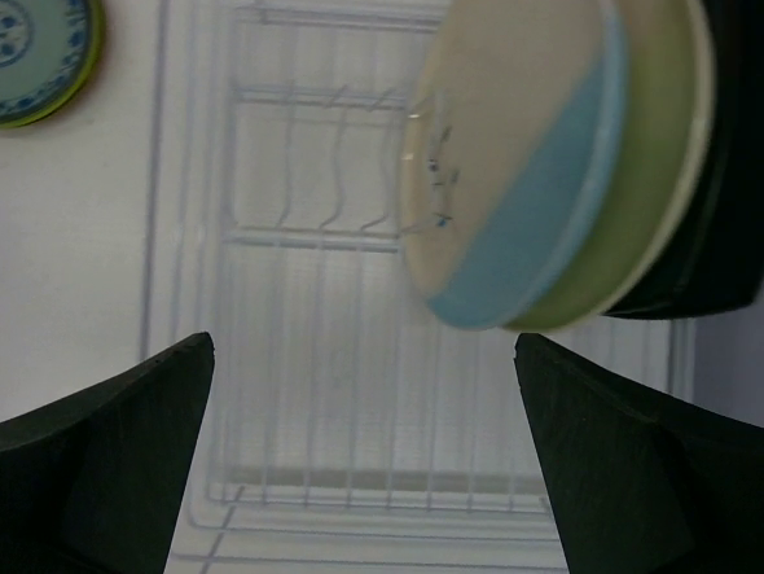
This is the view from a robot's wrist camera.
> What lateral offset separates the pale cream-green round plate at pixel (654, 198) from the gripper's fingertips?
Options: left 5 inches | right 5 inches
right 5 inches
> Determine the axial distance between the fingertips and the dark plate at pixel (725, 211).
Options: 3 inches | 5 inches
3 inches
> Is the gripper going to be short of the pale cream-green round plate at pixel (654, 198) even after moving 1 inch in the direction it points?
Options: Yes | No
Yes
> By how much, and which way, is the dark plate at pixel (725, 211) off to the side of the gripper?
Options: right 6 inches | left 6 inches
right 6 inches
